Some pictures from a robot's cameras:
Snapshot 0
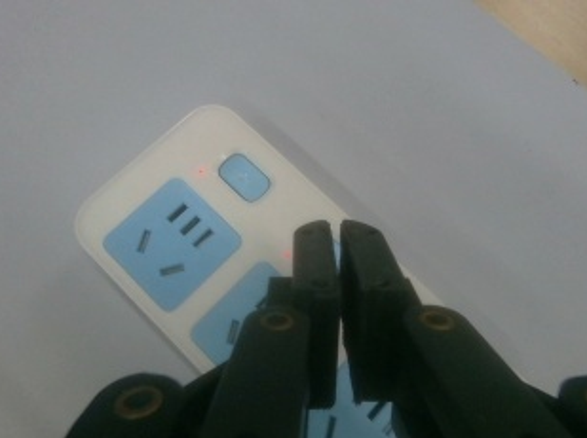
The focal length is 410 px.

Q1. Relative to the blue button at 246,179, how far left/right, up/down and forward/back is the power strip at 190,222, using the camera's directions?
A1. Left: 18 mm, down: 15 mm, back: 5 mm

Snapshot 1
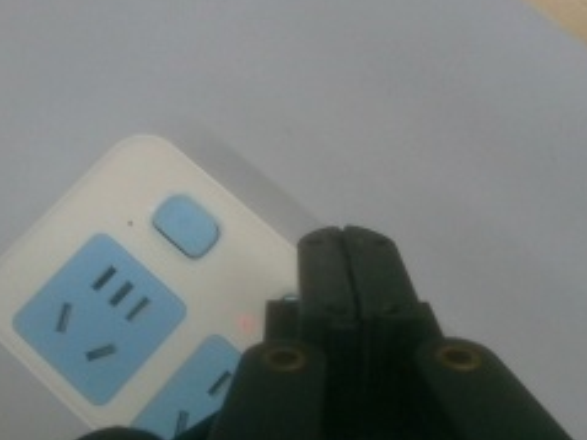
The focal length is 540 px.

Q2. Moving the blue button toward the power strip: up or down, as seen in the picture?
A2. Down

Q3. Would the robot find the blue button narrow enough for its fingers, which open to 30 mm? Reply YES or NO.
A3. YES

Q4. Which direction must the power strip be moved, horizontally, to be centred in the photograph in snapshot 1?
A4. Right

